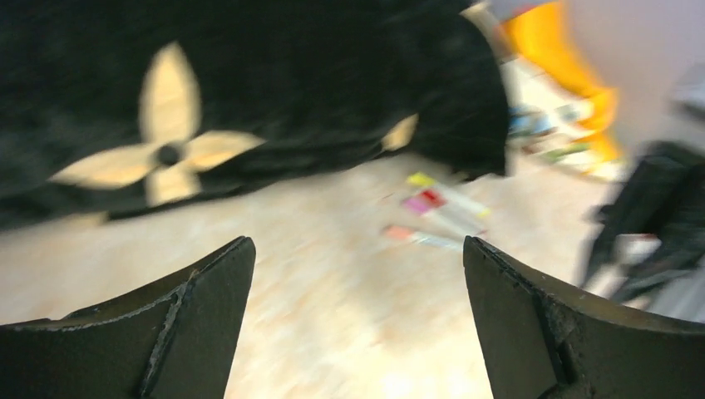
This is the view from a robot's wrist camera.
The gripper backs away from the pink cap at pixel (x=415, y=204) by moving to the left.
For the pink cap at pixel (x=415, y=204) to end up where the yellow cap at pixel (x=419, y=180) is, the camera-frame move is 8 mm to the right, 31 mm up and 18 mm forward.
